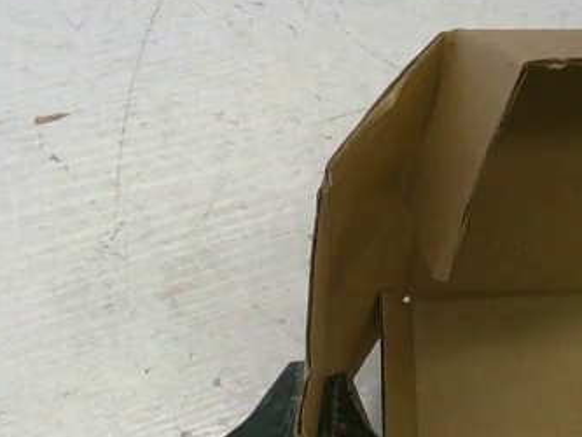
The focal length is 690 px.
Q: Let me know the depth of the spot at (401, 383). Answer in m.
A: 0.202
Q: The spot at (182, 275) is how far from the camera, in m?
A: 0.234
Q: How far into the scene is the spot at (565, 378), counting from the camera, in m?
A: 0.204
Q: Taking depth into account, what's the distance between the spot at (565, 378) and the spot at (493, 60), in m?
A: 0.118
